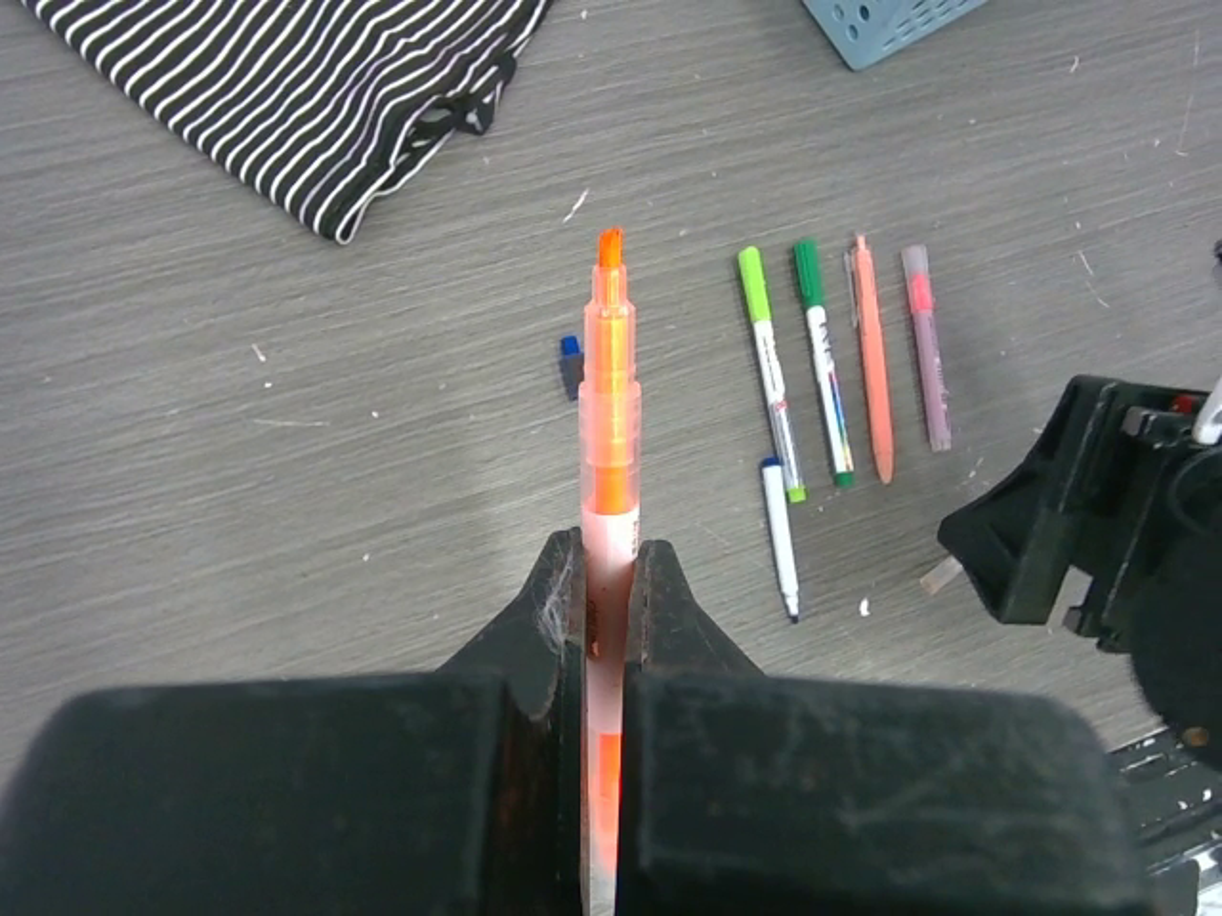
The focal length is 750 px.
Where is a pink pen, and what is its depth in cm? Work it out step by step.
Pixel: (913, 256)
Opposite edges: (913, 247), (943, 449)
Span in the image = √((943 - 913)² + (449 - 247)²) = 204 px
True span ≈ 11.8 cm
Distance = focal length · true span / span in the image = 750 · 11.8 / 204 = 43.4 cm
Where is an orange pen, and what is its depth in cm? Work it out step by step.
Pixel: (860, 262)
Opposite edges: (855, 237), (890, 481)
Span in the image = √((890 - 855)² + (481 - 237)²) = 246 px
True span ≈ 14.2 cm
Distance = focal length · true span / span in the image = 750 · 14.2 / 246 = 43.3 cm
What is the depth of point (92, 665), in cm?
34.7
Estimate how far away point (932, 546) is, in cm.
40.8
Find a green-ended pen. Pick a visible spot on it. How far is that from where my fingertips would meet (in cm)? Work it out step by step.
Where the fingertips would meet: pixel (600, 546), depth ≈ 14.9 cm
Green-ended pen: pixel (804, 252), depth ≈ 41.7 cm
Ahead = object depth - fingertip depth = 41.7 - 14.9 = 26.8 cm
Right of the fingertips ≈ 11.0 cm
Down from the fingertips ≈ -13.4 cm
Straight-line distance = √(ahead² + right² + down²) = √(26.8² + 11.0² + (-13.4)²) = 31.9 cm
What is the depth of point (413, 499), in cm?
37.8
